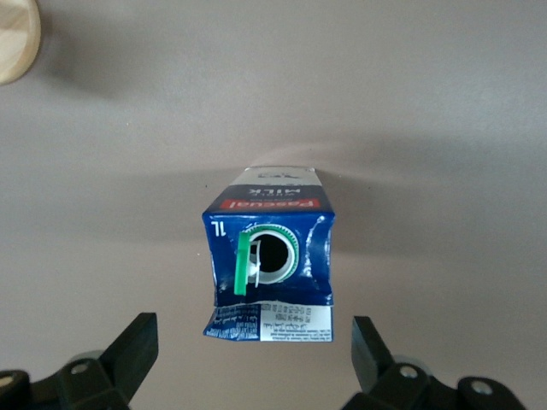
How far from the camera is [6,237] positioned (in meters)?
0.391

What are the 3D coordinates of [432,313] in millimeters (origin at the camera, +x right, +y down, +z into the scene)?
(190, 128, 399)

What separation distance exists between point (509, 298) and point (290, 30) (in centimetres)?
39.3

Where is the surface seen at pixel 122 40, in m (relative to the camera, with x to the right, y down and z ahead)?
(-0.155, -0.170, 0.332)

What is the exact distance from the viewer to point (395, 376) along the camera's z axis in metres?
0.104

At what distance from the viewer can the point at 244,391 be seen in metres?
0.439

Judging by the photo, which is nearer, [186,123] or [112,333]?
[186,123]

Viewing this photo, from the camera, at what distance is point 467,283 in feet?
1.270

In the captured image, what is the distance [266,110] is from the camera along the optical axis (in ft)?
1.132

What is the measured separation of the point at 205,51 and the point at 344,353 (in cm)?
38.6

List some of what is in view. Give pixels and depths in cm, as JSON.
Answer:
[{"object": "milk", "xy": [269, 248], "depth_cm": 17.8}]

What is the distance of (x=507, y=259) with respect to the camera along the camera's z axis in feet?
1.240

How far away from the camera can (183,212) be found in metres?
0.376

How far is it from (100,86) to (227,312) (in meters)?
0.294

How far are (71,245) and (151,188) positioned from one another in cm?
12.6

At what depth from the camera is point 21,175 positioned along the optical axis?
0.371m

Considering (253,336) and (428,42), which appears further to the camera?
(428,42)
